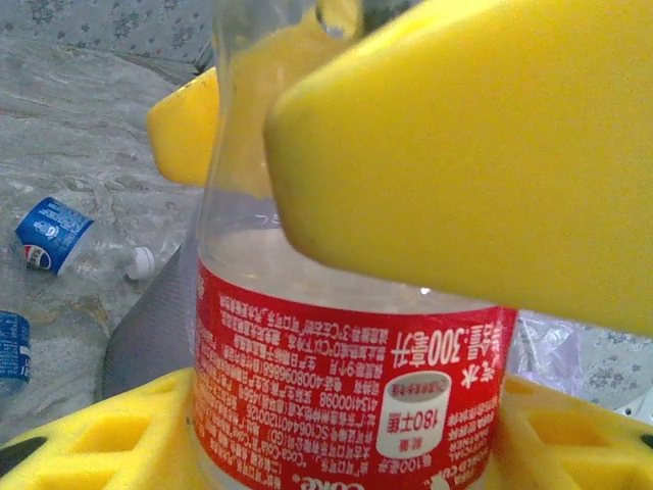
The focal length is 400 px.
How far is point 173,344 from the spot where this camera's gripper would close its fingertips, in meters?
0.191

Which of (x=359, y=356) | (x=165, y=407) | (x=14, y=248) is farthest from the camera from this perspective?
(x=14, y=248)

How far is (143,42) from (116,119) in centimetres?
20.7

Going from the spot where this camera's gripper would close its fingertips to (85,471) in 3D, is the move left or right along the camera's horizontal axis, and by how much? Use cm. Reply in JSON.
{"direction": "left", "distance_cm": 3.6}

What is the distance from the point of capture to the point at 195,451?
73mm

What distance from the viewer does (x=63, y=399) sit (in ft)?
1.034

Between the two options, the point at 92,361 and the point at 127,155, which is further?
the point at 127,155

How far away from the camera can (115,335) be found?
0.342 meters

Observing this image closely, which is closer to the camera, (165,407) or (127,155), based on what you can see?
(165,407)

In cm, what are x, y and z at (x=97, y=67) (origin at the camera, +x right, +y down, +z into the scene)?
(-32.8, -24.9, 55.4)

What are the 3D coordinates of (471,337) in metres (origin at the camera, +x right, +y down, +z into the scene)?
(0.019, 0.013, 0.055)

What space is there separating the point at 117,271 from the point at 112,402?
12.90 inches

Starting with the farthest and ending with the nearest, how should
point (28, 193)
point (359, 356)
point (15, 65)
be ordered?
point (15, 65) > point (28, 193) > point (359, 356)

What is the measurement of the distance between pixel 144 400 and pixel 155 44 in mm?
742

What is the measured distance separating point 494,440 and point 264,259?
53 mm

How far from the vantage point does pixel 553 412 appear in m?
0.069

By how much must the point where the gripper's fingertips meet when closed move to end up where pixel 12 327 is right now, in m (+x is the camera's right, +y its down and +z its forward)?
(-0.216, 0.020, 0.174)

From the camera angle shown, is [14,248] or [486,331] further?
[14,248]

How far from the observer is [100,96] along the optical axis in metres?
0.526

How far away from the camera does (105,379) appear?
33.1cm

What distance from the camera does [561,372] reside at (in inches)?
25.68

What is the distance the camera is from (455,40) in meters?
0.028

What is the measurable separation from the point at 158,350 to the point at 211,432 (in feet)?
0.748

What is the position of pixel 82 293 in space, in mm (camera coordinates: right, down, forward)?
(-233, 45, 371)

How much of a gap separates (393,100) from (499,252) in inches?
0.57

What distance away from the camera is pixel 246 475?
0.059 m

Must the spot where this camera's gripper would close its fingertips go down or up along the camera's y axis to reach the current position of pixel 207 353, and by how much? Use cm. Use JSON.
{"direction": "up", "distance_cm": 1.8}
